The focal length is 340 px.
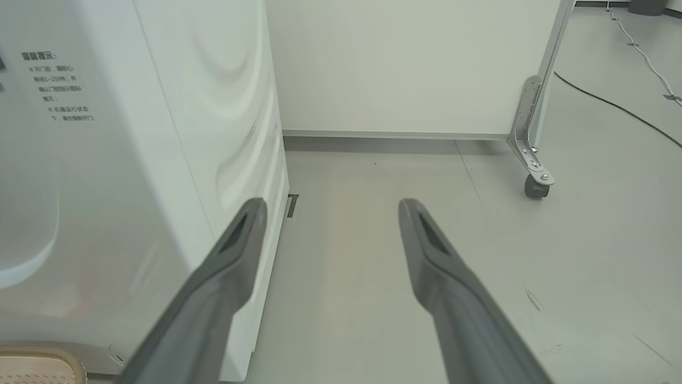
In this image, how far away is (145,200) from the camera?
0.23 meters

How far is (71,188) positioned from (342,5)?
25.15 inches

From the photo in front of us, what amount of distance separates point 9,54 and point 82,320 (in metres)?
0.29

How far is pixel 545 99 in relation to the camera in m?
0.82

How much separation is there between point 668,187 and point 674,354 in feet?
1.62

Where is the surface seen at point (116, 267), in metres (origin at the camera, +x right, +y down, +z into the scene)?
(-0.198, 0.066, 0.281)

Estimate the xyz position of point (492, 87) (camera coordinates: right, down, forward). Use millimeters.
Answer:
(341, -237, 797)

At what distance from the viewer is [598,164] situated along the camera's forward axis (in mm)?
893

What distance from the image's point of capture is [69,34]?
0.17m

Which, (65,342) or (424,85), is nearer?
(65,342)

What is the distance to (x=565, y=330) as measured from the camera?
52.9 cm

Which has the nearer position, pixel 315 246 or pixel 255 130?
pixel 255 130

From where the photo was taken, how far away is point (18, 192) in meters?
0.25

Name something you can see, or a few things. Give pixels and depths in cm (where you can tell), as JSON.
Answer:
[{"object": "cable", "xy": [660, 131]}, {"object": "caster", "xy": [536, 186], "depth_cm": 75.4}, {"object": "white partition", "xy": [402, 33], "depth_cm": 73.3}]

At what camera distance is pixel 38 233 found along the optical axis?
0.914 ft

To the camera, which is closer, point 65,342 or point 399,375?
point 65,342

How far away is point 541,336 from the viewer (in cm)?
52.3

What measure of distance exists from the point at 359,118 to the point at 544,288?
52.7 centimetres
